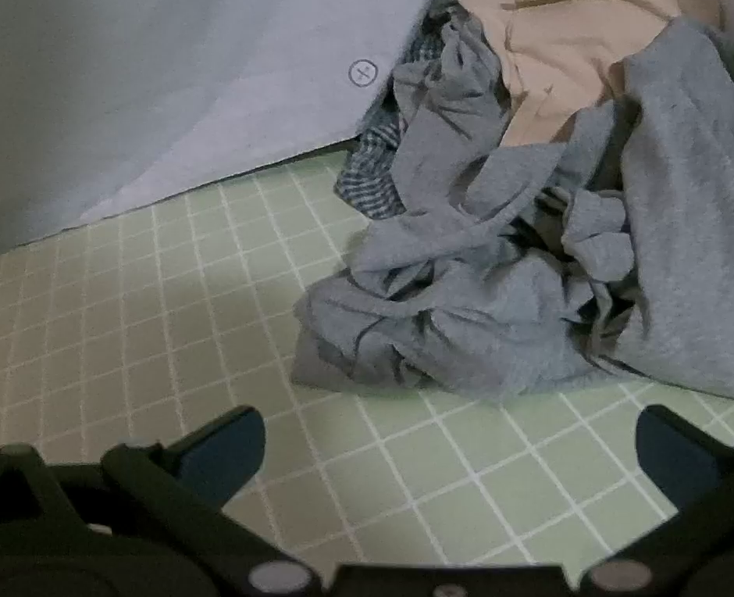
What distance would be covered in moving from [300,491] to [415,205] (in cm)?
24.7

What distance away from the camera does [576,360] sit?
0.36m

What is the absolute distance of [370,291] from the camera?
37.8 centimetres

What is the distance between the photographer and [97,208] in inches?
22.99

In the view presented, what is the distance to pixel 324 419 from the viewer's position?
1.160ft

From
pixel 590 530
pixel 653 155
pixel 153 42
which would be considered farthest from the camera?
pixel 153 42

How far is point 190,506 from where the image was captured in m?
0.07

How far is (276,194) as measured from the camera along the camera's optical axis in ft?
1.87

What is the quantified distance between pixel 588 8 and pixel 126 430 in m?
0.50

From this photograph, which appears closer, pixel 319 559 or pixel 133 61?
pixel 319 559

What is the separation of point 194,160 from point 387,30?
0.794 ft

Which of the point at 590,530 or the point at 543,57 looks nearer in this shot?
the point at 590,530

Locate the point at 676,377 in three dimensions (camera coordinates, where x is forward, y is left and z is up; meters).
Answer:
(0.309, -0.184, -0.050)

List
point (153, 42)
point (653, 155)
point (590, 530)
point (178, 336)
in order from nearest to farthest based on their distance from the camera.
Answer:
1. point (590, 530)
2. point (653, 155)
3. point (178, 336)
4. point (153, 42)

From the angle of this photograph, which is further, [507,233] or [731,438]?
[507,233]

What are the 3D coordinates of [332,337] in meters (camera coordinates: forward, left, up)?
(0.374, 0.023, -0.026)

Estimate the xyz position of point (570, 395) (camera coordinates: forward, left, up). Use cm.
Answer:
(34.0, -12.5, -6.1)

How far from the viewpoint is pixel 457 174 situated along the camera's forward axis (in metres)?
0.45

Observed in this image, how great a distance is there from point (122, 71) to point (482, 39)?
1.129 ft

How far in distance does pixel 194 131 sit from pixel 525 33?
0.35 meters

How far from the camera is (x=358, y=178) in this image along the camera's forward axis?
53.3cm

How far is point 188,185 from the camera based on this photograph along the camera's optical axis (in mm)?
596

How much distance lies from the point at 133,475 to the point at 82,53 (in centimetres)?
51.7
